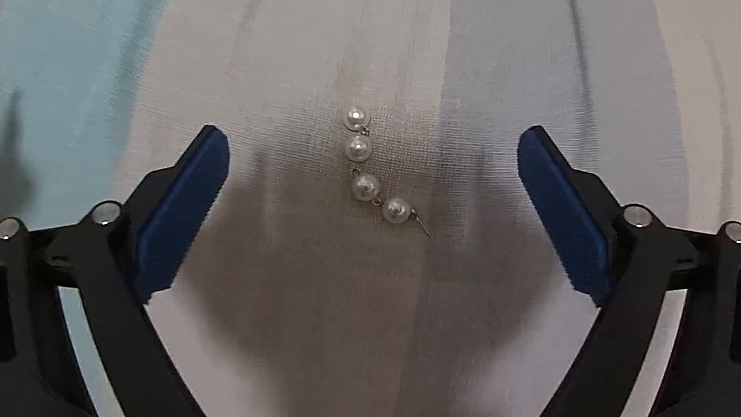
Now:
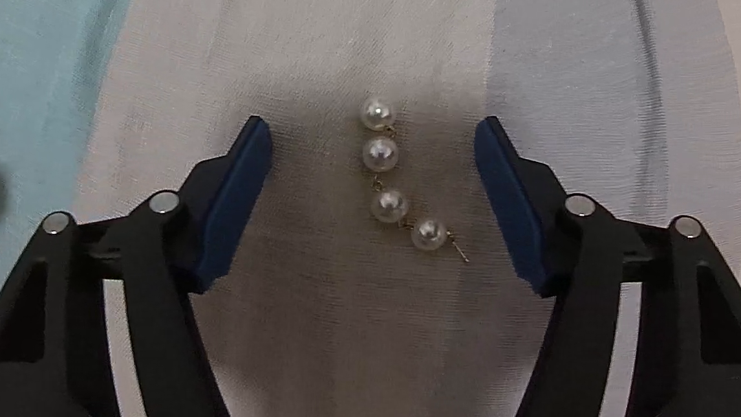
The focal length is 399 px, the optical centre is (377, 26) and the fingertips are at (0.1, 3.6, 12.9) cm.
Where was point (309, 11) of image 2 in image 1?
[304, 37]
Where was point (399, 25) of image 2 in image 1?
[374, 49]
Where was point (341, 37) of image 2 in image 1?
[329, 57]
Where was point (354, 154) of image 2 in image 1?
[339, 148]
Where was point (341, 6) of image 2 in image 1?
[330, 33]
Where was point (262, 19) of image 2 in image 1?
[268, 44]
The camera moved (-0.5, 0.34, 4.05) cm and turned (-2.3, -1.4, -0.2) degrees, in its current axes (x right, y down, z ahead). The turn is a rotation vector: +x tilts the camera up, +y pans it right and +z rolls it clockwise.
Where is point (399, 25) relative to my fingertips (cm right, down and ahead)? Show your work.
Match in image 1: (374, 49)
Lens distortion: too large to triangulate
Estimated depth ≈ 14.0 cm
Right of the camera = (x − centre x) × depth ÷ focal length = (399 − 377) × 14.0 ÷ 399 = 0.8 cm
Down from the camera = (y − centre y) × depth ÷ focal length = (25 − 26) × 14.0 ÷ 399 = 0.0 cm
Offset = (right, down, depth) − fingertips = (0.8, 0.0, 14.0) − (0.1, 3.6, 12.9) = (0.7, -3.6, 1.1) cm
Between the fingers? no
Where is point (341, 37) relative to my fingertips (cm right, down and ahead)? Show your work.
Match in image 1: (329, 57)
Lens distortion: small
Without the rotation = (329, 57) rotated by (2.3, 1.4, 0.2) degrees = (339, 41)
Disparity in y = 41 − 37 = 4 px, too small to triangulate
Estimated depth ≈ 13.8 cm
Right of the camera = (x − centre x) × depth ÷ focal length = (341 − 377) × 13.8 ÷ 399 = -1.2 cm
Down from the camera = (y − centre y) × depth ÷ focal length = (37 − 26) × 13.8 ÷ 399 = 0.4 cm
Offset = (right, down, depth) − fingertips = (-1.2, 0.4, 13.8) − (0.1, 3.6, 12.9) = (-1.3, -3.2, 0.9) cm
Between the fingers? no
